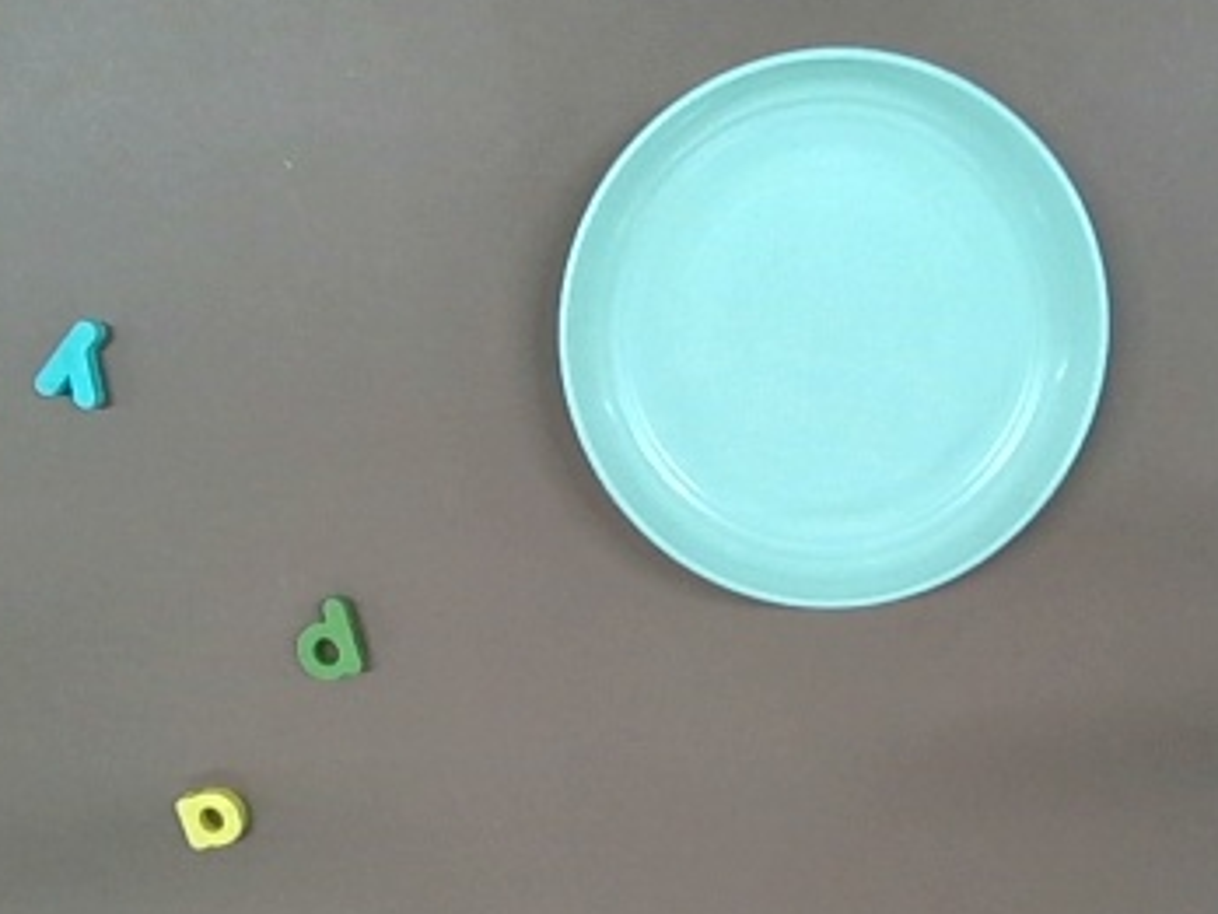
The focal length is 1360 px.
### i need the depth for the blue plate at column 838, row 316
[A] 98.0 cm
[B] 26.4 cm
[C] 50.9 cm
C

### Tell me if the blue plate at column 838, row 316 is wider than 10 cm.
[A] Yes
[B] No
A

